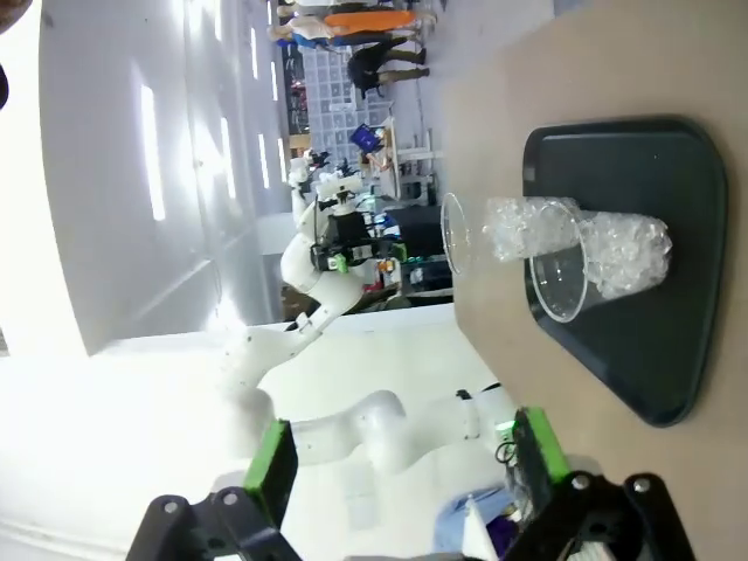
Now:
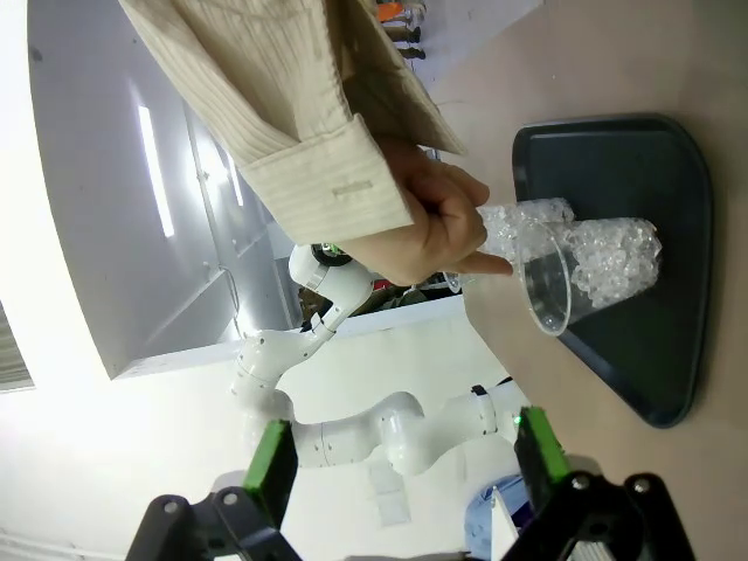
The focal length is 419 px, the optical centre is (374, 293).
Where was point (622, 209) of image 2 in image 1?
[632, 208]
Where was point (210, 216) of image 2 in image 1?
[202, 205]
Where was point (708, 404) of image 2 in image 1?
[711, 402]
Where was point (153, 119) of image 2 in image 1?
[155, 101]
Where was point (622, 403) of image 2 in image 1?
[618, 404]
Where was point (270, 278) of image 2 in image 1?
[255, 273]
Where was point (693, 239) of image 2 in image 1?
[704, 237]
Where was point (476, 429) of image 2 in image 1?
[458, 433]
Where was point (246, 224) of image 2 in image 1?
[235, 217]
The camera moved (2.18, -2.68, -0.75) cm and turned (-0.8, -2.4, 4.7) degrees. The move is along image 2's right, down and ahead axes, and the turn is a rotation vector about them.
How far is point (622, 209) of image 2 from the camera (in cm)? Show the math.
In image 1: (632, 208)
Lens distortion: too large to triangulate
Estimated depth ~ 32.9 cm
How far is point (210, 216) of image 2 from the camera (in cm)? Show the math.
In image 1: (202, 205)
Lens distortion: too large to triangulate
Estimated depth ~ 407.5 cm
